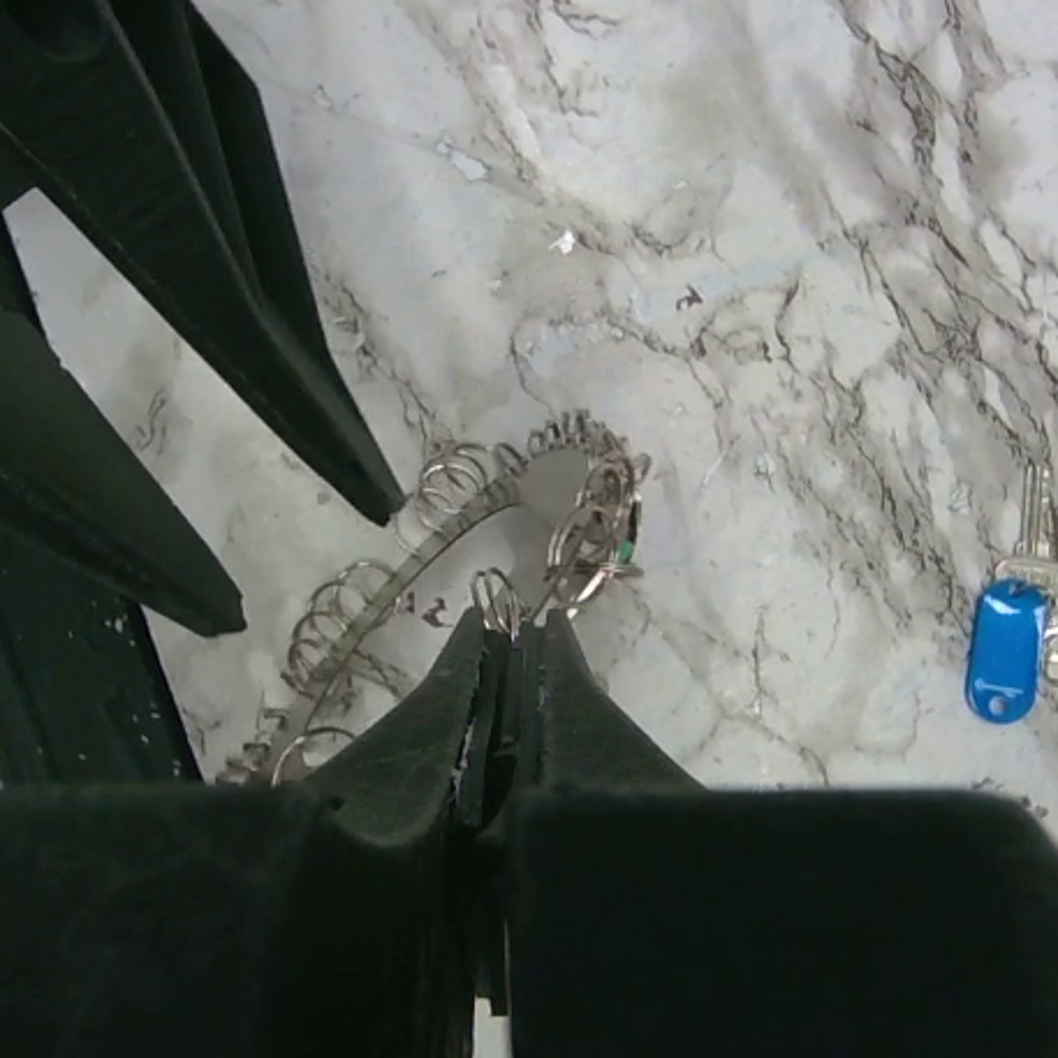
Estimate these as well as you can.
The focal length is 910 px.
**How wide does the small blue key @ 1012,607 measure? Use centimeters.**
2.2 centimeters

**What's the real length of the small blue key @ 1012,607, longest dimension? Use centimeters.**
4.9 centimeters

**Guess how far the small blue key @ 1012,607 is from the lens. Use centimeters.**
30.3 centimeters

